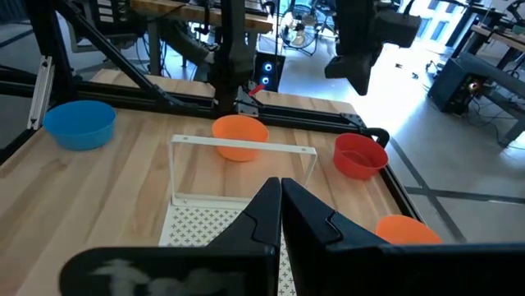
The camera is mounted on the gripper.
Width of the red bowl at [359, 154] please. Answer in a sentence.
Edge to edge, the red bowl at [359, 154] spans 4.6 inches.
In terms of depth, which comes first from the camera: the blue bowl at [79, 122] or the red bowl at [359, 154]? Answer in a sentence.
Between the blue bowl at [79, 122] and the red bowl at [359, 154], the one that comes first in depth is the blue bowl.
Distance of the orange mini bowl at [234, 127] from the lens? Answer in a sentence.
In camera coordinates, the orange mini bowl at [234, 127] has a depth of 23.3 inches.
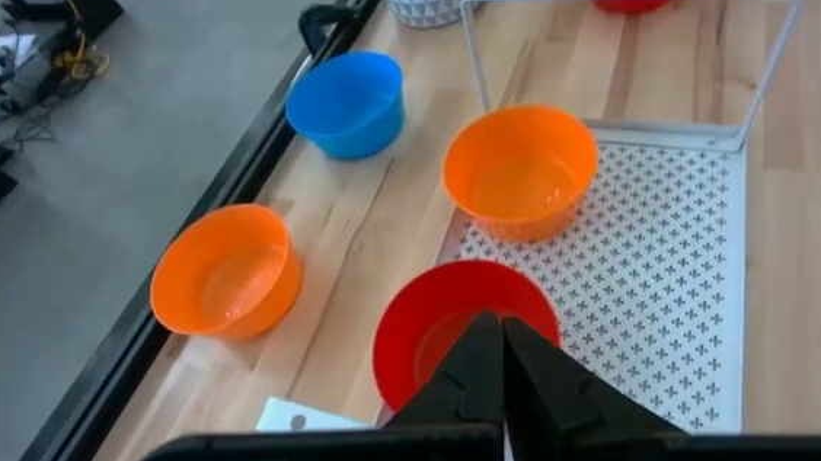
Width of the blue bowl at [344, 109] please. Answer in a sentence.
Edge to edge, the blue bowl at [344, 109] spans 4.6 inches.
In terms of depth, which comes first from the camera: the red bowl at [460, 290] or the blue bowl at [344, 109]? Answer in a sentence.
Between the red bowl at [460, 290] and the blue bowl at [344, 109], the one that comes first in depth is the red bowl.
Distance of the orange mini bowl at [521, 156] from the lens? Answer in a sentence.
In camera coordinates, the orange mini bowl at [521, 156] has a depth of 16.3 inches.
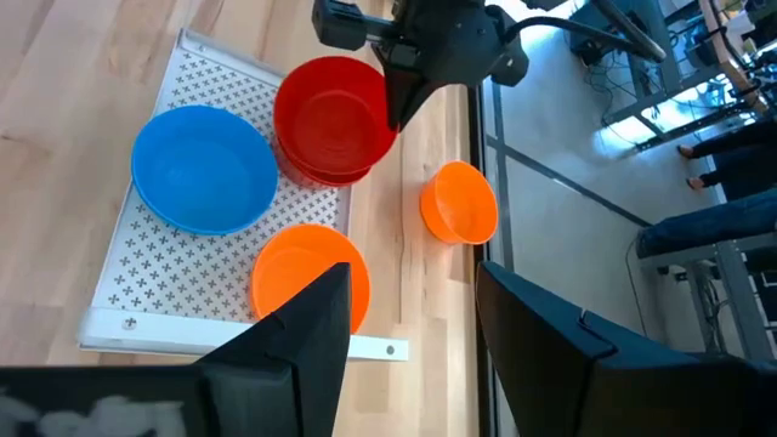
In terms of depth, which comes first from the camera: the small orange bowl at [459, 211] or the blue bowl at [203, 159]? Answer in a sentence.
Between the small orange bowl at [459, 211] and the blue bowl at [203, 159], the one that comes first in depth is the blue bowl.
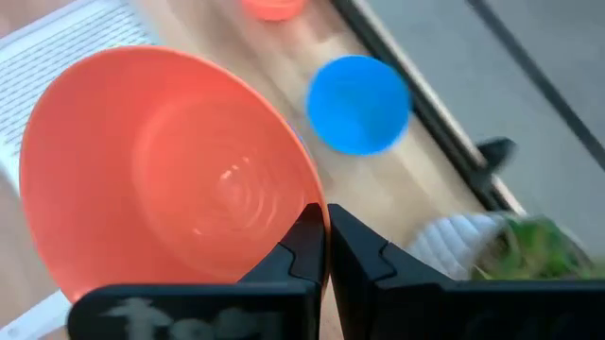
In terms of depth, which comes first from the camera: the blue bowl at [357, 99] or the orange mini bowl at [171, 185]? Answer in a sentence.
Between the blue bowl at [357, 99] and the orange mini bowl at [171, 185], the one that comes first in depth is the orange mini bowl.
